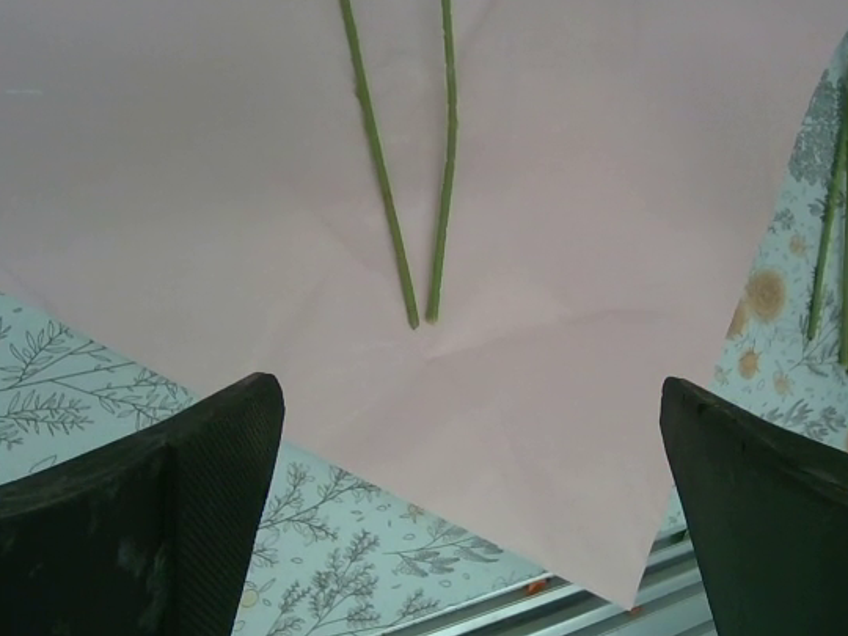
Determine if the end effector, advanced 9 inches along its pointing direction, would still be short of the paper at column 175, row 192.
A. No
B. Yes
A.
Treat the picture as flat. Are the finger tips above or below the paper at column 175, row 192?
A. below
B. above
A.
